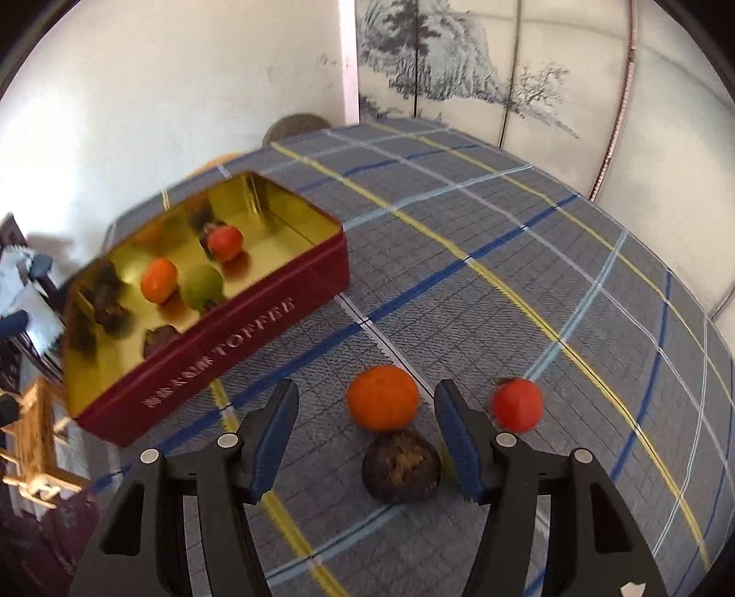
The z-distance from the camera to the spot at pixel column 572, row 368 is 165 millimetres.
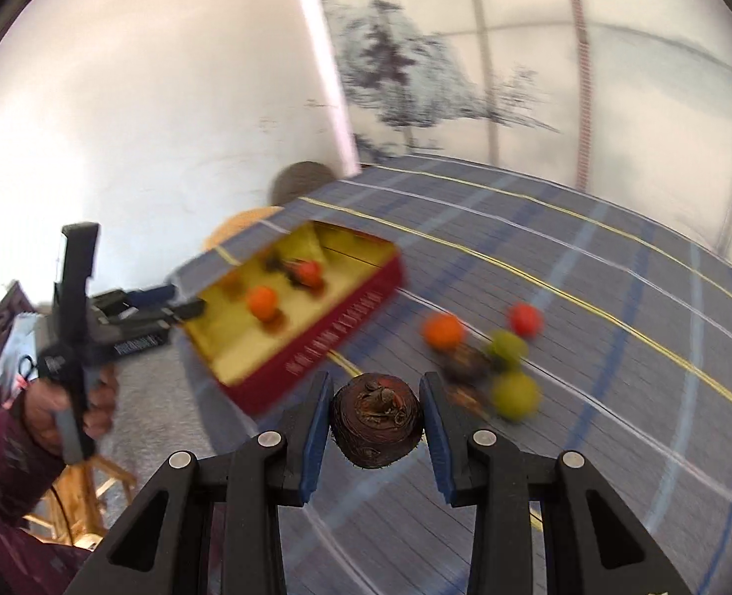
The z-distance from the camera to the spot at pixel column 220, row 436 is 240 millimetres.
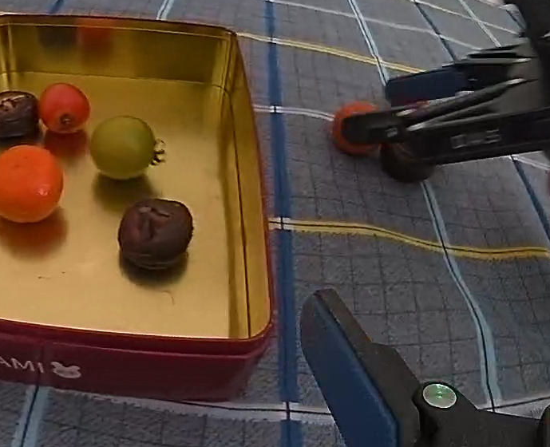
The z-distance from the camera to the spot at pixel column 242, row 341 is 163 millimetres.
